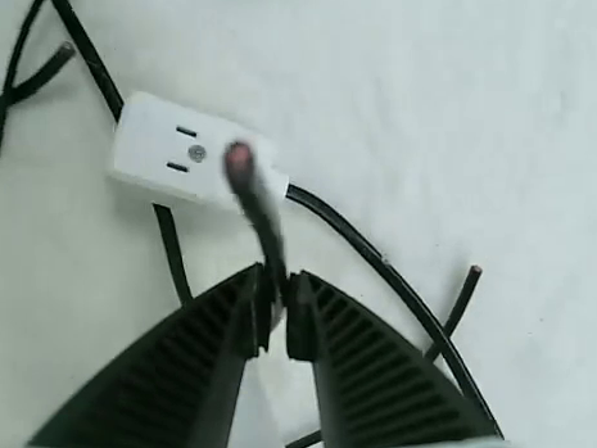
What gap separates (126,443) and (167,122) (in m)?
0.138

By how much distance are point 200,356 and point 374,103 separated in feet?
0.383

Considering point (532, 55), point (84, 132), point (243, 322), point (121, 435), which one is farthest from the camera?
point (84, 132)

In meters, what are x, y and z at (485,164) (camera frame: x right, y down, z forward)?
(0.062, -0.019, 0.189)

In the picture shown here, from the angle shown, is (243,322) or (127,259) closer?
(243,322)

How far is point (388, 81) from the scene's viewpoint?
0.189m

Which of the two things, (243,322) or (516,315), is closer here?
(243,322)

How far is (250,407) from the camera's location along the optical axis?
0.218m

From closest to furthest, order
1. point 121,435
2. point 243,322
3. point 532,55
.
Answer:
point 121,435, point 243,322, point 532,55

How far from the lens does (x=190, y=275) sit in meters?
0.212

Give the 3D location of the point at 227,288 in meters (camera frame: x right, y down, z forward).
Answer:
(-0.015, 0.014, 0.124)

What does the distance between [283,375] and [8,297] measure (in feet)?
0.362

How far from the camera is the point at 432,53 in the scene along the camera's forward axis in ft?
0.609

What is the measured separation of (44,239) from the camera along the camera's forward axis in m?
0.220

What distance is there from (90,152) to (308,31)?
9.0 centimetres

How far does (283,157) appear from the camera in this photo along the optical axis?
0.200 metres

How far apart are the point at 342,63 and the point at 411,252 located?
0.068 metres

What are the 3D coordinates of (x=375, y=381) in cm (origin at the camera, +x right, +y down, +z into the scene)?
(1.3, 2.7, 9.8)

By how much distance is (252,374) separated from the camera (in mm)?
215

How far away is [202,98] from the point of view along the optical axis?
20.1 cm

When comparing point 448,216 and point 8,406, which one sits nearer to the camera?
point 448,216

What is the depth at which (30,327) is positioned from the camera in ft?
0.747
